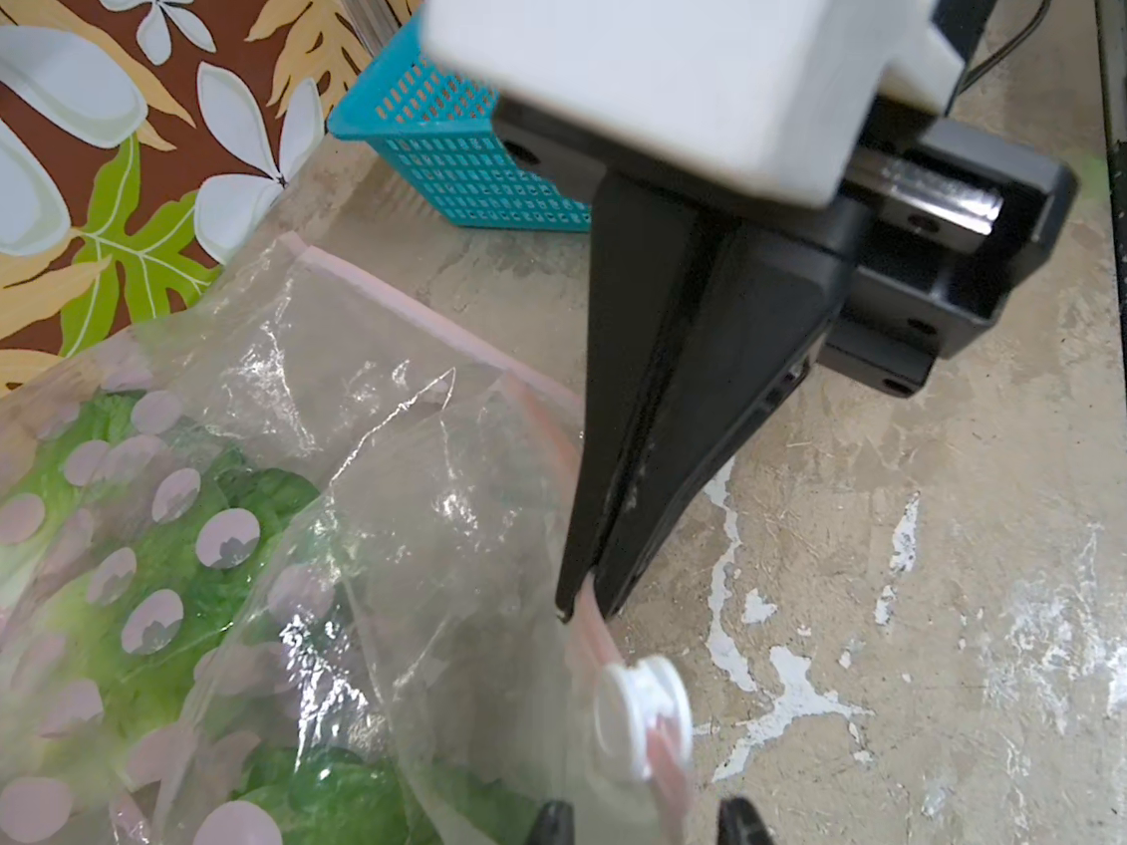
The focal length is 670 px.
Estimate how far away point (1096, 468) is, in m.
0.306
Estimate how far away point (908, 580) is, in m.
0.303
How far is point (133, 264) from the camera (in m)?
0.592
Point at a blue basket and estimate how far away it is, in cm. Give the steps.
Position in the image: (468, 185)
Edge pixels: (367, 68), (532, 228)
Size in the image = √((532 - 367)² + (228 - 68)²) = 230 px
Physical size ≈ 16.2 cm
Depth = focal length × physical size / size in the image = 670 × 16.2 / 230 = 47.2 cm
